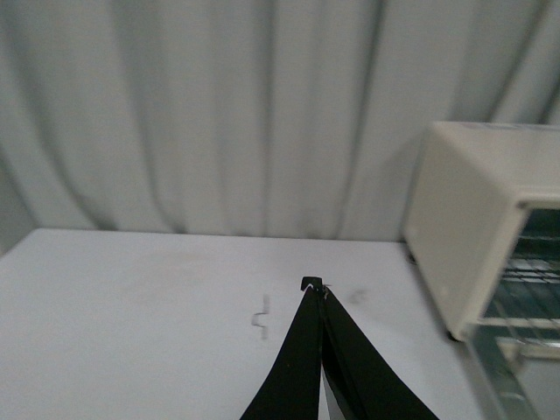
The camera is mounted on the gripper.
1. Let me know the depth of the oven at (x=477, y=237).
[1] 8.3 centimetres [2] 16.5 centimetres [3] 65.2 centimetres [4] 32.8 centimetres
[4] 32.8 centimetres
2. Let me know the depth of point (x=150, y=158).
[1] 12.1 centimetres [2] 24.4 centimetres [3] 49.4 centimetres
[3] 49.4 centimetres
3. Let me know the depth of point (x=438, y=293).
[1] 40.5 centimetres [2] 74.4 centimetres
[1] 40.5 centimetres
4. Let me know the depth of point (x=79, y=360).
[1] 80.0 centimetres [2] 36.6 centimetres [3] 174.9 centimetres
[2] 36.6 centimetres
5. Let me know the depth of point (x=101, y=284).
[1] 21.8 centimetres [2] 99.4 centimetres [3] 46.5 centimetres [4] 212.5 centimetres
[3] 46.5 centimetres
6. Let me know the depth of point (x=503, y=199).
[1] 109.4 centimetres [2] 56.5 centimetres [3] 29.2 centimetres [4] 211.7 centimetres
[3] 29.2 centimetres
